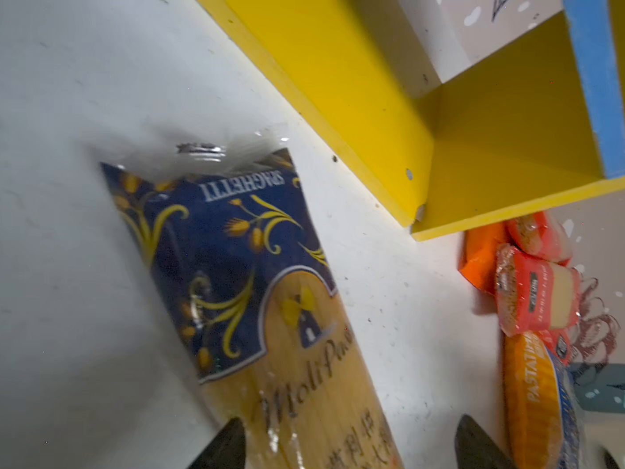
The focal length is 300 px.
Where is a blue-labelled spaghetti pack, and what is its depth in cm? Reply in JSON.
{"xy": [222, 230], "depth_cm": 10.7}
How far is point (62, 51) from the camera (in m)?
0.105
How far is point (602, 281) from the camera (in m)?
0.637
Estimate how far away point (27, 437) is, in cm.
8.5
